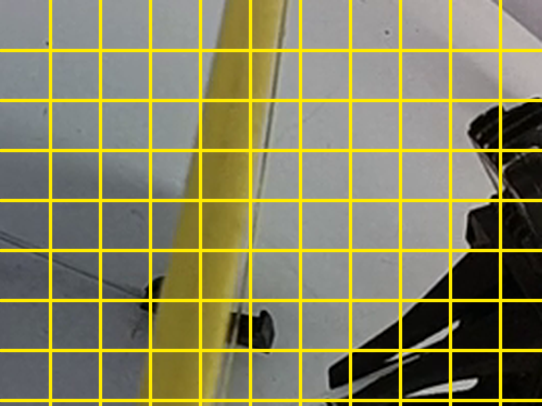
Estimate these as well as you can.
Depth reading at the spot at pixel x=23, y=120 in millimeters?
The z-distance from the camera to the spot at pixel x=23, y=120 is 390 mm.
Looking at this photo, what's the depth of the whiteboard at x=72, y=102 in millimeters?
The distance from the camera to the whiteboard at x=72, y=102 is 412 mm.
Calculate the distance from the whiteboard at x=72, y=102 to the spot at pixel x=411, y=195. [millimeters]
Going straight from the whiteboard at x=72, y=102 to the spot at pixel x=411, y=195 covers 245 mm.
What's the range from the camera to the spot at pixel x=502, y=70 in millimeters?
The distance between the lens and the spot at pixel x=502, y=70 is 647 mm.
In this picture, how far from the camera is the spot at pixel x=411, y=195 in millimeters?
The estimated depth of the spot at pixel x=411, y=195 from the camera is 496 mm.
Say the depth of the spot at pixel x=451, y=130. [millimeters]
The spot at pixel x=451, y=130 lies at roughly 557 mm from the camera.
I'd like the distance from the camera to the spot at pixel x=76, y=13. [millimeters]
Along the camera's viewing axis, the spot at pixel x=76, y=13 is 453 mm out.
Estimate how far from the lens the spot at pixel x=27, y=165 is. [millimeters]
The spot at pixel x=27, y=165 appears at a camera distance of 376 mm.
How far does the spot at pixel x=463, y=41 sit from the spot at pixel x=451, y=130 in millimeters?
Taking depth into account, the spot at pixel x=451, y=130 and the spot at pixel x=463, y=41 are 132 mm apart.
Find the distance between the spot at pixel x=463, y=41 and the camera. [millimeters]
The spot at pixel x=463, y=41 is at a depth of 640 mm.
